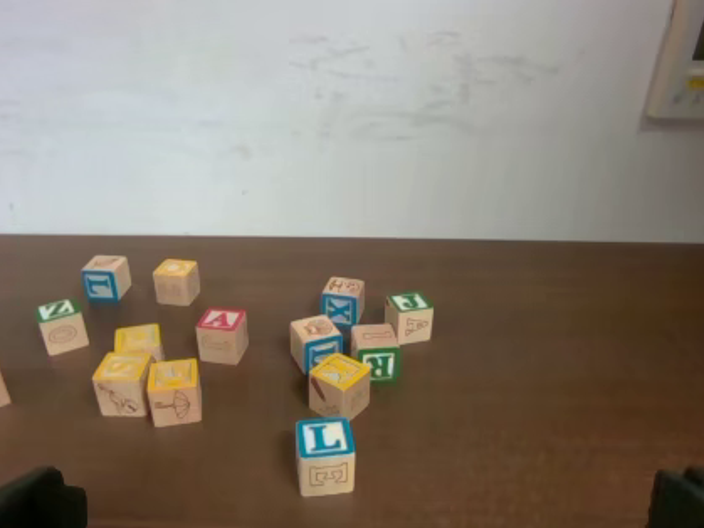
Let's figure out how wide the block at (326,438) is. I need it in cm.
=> 3.1 cm
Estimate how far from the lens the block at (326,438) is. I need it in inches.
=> 12.0 in
